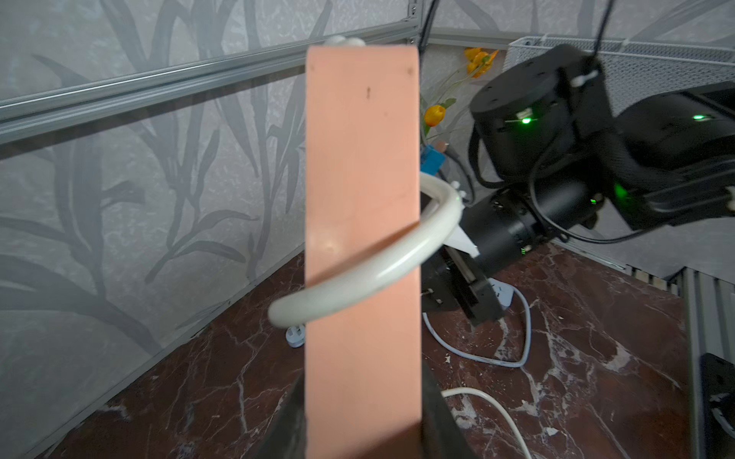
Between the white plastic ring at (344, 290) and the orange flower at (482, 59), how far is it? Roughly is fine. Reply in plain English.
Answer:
71cm
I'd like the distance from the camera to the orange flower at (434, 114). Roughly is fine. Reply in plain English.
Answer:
It's 48cm away.
